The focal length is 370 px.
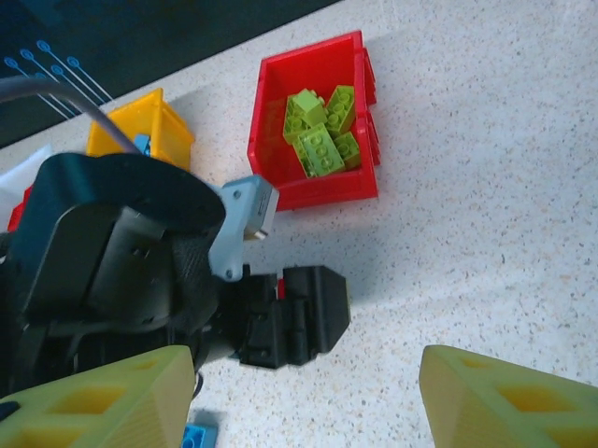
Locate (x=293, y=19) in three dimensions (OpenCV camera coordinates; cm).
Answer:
(-1.0, -32.8, 57.0)

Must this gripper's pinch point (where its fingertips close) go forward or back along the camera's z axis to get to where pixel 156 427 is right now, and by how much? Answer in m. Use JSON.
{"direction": "back", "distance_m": 0.022}

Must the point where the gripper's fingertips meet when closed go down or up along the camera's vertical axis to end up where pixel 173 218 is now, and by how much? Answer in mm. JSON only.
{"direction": "up", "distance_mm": 38}

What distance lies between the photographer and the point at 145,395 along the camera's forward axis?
66 millimetres

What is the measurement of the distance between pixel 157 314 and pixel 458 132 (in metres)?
0.35

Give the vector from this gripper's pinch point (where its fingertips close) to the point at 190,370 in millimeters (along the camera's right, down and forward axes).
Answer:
(-29, 1, -2)

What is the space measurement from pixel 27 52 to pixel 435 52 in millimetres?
632

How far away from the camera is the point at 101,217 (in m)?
0.13

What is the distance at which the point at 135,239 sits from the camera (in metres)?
0.13

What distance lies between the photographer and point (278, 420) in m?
0.32

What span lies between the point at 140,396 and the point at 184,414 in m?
0.03

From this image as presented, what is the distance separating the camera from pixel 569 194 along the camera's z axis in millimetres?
313

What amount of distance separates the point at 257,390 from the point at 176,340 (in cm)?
18.1

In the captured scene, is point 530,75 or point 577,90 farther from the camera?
point 530,75

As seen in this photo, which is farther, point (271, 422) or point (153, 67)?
point (153, 67)

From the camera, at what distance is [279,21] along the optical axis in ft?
1.88

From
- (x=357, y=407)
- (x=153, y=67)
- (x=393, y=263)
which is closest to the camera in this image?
(x=357, y=407)

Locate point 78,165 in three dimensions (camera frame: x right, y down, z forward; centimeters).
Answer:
(-8.1, -2.3, 13.3)

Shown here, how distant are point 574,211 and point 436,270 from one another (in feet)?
0.40

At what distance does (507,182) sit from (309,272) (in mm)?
220

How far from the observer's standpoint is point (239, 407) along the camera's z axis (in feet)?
1.11

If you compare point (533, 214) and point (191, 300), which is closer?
point (191, 300)

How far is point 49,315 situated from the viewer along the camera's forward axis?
135 mm

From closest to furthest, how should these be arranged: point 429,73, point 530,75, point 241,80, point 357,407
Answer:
point 357,407, point 530,75, point 429,73, point 241,80

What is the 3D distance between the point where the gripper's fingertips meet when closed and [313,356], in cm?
15.8

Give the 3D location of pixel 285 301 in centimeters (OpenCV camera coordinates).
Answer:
(-1.0, 4.8, 23.7)

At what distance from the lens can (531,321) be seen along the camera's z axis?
0.28 meters
